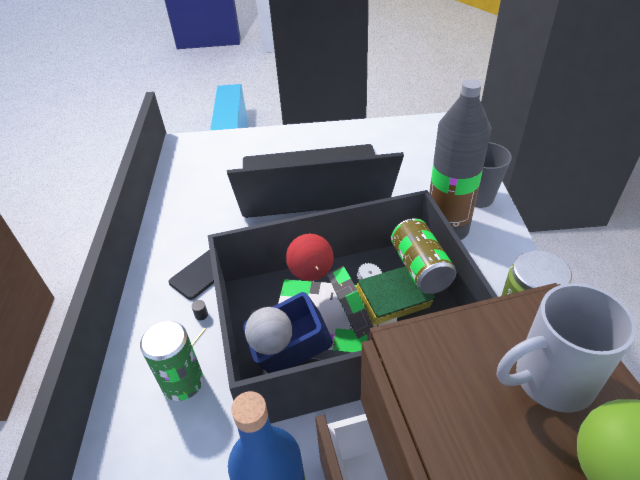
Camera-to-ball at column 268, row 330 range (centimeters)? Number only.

69.4

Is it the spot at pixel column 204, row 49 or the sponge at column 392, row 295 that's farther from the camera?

spot at pixel column 204, row 49

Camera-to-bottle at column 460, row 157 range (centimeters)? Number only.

86.0

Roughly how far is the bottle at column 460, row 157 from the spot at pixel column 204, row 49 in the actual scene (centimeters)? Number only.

316.5

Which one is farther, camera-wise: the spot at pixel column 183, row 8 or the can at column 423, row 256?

spot at pixel column 183, row 8

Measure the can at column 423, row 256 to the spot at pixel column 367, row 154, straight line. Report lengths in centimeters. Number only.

46.6

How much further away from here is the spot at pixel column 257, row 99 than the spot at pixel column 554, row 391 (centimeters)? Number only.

261.1

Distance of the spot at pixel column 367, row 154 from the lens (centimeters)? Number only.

120.0

